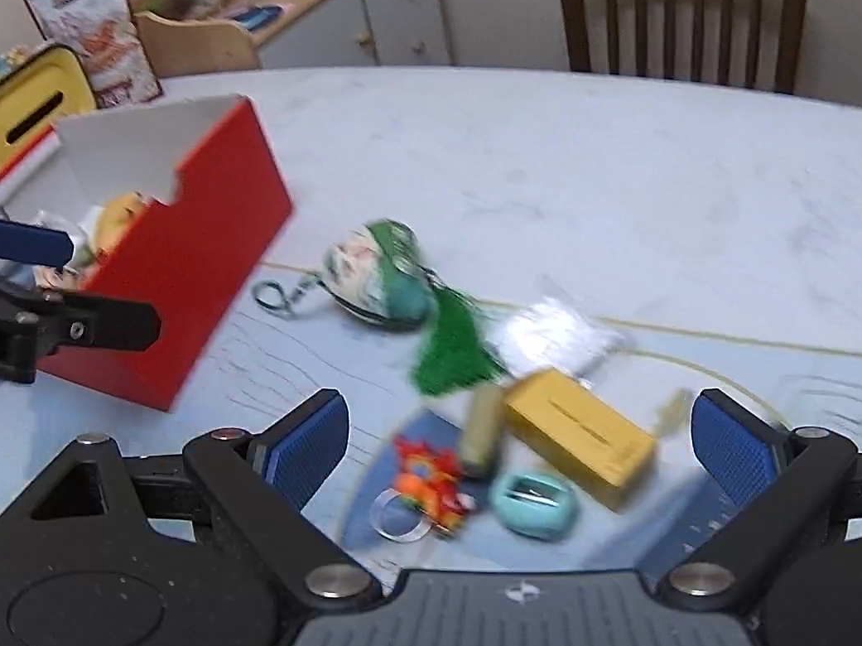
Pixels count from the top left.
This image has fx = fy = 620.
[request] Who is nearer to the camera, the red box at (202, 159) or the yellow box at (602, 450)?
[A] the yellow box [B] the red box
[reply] A
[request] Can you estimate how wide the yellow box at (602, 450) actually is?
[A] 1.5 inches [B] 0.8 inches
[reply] A
